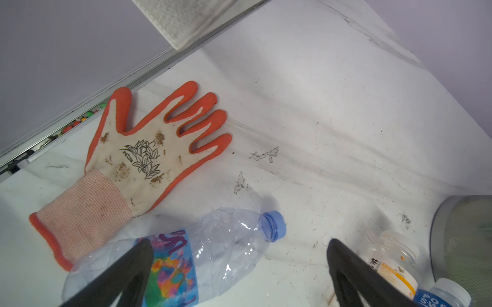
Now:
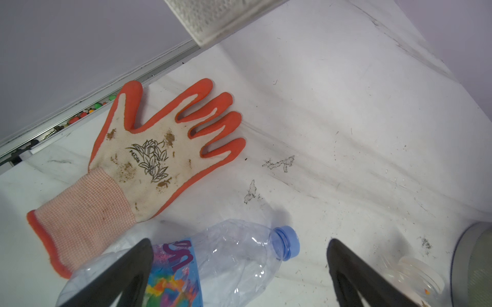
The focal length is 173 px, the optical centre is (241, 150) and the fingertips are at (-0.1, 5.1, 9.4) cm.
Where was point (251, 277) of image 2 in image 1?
[241, 255]
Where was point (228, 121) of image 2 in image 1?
[214, 119]
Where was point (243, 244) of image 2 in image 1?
[234, 230]
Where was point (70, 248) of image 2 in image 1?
[72, 244]
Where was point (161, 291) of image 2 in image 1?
[158, 268]
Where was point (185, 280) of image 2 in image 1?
[180, 259]
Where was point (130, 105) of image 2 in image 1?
[121, 110]
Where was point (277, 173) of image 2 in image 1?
[263, 164]
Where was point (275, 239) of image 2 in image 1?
[264, 223]
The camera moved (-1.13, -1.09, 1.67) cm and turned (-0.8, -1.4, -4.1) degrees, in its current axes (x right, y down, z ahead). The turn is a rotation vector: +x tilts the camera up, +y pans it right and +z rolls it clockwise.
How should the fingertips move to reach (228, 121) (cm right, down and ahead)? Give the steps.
Same point in image 1: (214, 119)
Lens distortion: small
Without the rotation = (214, 119) rotated by (0.8, 1.4, 4.1) degrees = (221, 115)
Disparity in x = 221 − 228 = -7 px, too small to triangulate
Depth ≈ 20.3 cm
Right of the camera ≈ -1.5 cm
Down from the camera ≈ -3.2 cm
Offset = (right, down, depth) − fingertips = (-1.5, -3.2, 20.3) − (-0.1, 5.1, 9.4) = (-1.4, -8.3, 10.9) cm
Is that point where the fingertips would close? no
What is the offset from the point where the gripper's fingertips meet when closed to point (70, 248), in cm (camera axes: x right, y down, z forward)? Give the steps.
Same point in image 1: (72, 244)
Lens distortion: small
Without the rotation = (72, 244) rotated by (0.8, 1.4, 4.1) degrees = (75, 227)
Disparity in y = 227 − 248 = -21 px
Pixels from centre = 227 − 150 = 77 px
Depth = (focal length × move down − pixels from centre × move ahead) ÷ disparity = (173 × (-1.09) − 77 × 1.67) ÷ (-21) = (-188.57 − 128.59) ÷ (-21) = -317.16 ÷ (-21) = 15.1 cm
Right of the camera ≈ -14.9 cm
Down from the camera ≈ 8.0 cm
Offset = (right, down, depth) − fingertips = (-14.9, 8.0, 15.1) − (-0.1, 5.1, 9.4) = (-14.8, 2.9, 5.7) cm
Is that point where the fingertips would close? no
